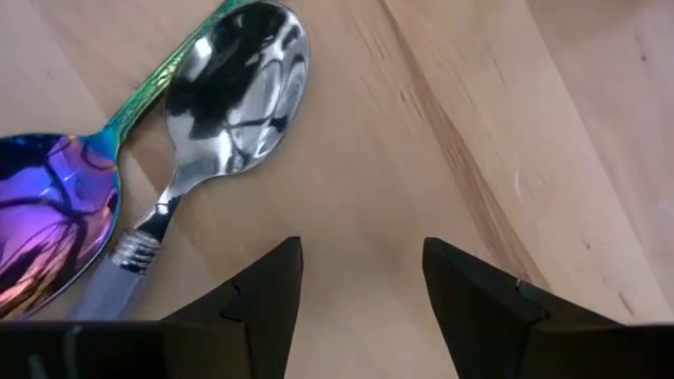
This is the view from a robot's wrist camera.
<question>Is the lavender handle at 100,300 sitting left or right of the fingertips?</question>
<answer>Hmm, left.</answer>
<question>Is the silver spoon at 237,78 sitting left or right of the fingertips?</question>
<answer>Hmm, left.</answer>
<question>Measured only along the gripper's pointing direction, how far away from the fingertips is the silver spoon at 237,78?</question>
<answer>Around 1.2cm forward.</answer>
<question>What distance is the lavender handle at 100,300 from the camera at?</question>
<answer>9.9cm or so.</answer>
